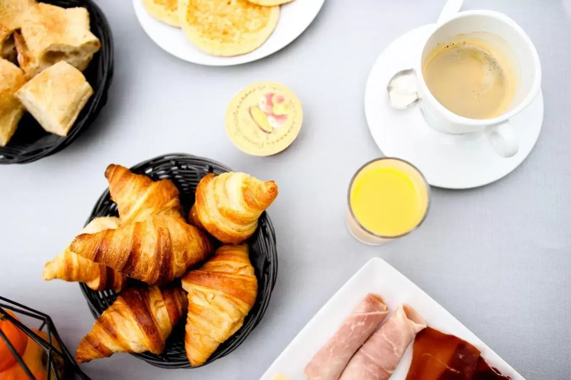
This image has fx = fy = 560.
The white coffee cup has a depth from the camera of 440 millimeters.
Along the camera's viewing axis, the golden croissant @ (146,248) is 430 millimeters out.
The golden croissant @ (146,248) and the black wicker basket @ (258,256) sit about 98 millimeters from each other.
From the viewpoint of this photo, the spot at (309,251) is 507 millimeters away.
